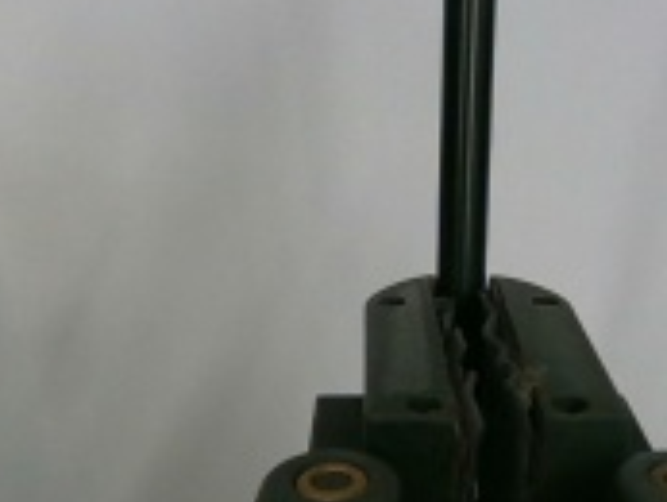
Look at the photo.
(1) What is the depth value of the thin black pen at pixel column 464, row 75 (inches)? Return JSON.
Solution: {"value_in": 4.1}
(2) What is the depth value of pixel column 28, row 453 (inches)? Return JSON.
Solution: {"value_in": 7.6}
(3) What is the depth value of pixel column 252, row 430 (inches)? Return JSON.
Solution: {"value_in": 7.5}
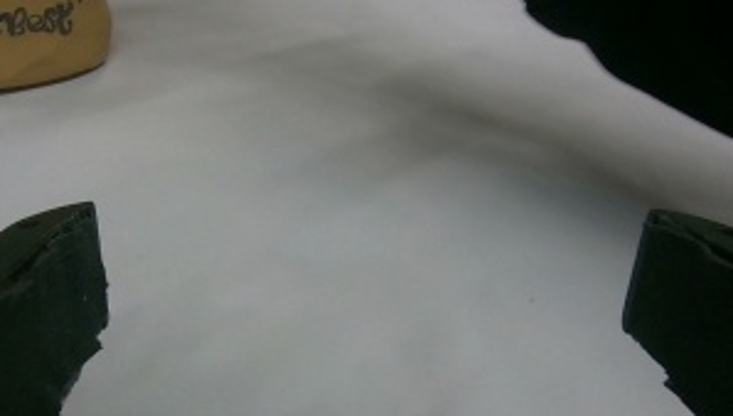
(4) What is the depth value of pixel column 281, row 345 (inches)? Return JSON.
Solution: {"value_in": 6.7}
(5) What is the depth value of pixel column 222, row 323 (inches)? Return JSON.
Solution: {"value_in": 6.6}
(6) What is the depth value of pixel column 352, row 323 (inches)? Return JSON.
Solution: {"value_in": 7.2}
